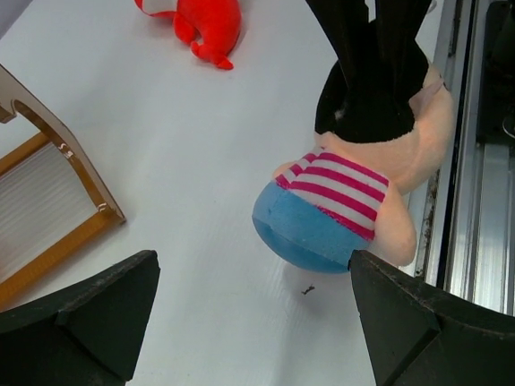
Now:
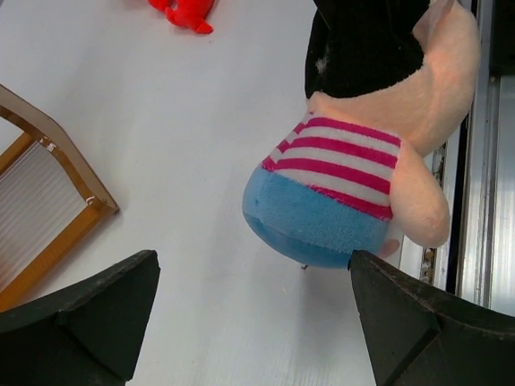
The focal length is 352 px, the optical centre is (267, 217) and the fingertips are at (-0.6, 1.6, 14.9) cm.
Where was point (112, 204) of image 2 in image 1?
[120, 214]
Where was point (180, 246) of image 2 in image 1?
[183, 262]
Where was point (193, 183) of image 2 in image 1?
[202, 203]
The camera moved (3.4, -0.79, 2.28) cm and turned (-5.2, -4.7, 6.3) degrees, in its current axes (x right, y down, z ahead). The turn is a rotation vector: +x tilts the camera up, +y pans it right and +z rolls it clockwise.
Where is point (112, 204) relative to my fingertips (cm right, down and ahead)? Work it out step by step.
Match in image 1: (120, 214)
Lens distortion: small
With the camera's turn undone = (120, 214) rotated by (5.2, 4.7, -6.3) degrees = (151, 197)
Shift in x = 151 - 112 = 39 px
Pixels from centre = 151 - 267 = -116 px
Depth = (focal length × move right - pixels from centre × move ahead) / shift = (352 × 3.4 - (-116) × 2.28) / 39 = (1196.8 - (-264.48)) / 39 = 1461.28 / 39 = 37.5 cm
Right of the camera = (x - centre x) × depth / focal length = (112 - 267) × 37.5 / 352 = -16.5 cm
Down from the camera = (y - centre y) × depth / focal length = (204 - 217) × 37.5 / 352 = -1.4 cm
From the fingertips = (right, down, depth) - fingertips = (-16.5, -1.4, 37.5) - (-0.6, 1.6, 14.9) = (-15.9, -3.0, 22.6) cm
Between the fingers? no
